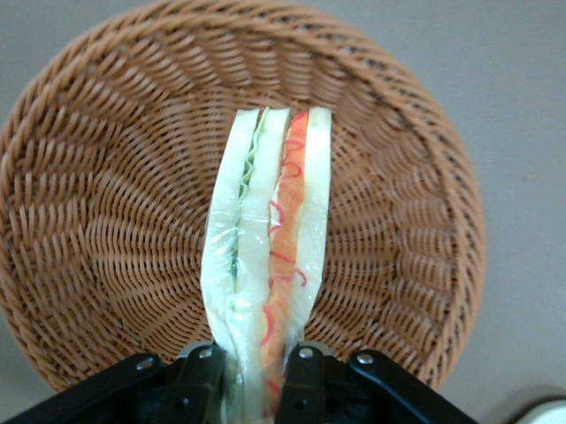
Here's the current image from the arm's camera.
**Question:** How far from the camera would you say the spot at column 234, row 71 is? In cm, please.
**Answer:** About 20.5 cm from the camera.

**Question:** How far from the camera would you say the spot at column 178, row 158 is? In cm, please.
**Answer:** About 22.7 cm from the camera.

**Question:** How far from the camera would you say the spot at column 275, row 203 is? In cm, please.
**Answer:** About 14.2 cm from the camera.

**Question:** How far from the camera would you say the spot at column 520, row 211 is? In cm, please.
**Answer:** About 23.7 cm from the camera.

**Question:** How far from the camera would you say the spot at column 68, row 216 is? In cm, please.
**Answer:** About 23.2 cm from the camera.

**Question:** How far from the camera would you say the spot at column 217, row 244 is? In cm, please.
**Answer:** About 13.4 cm from the camera.

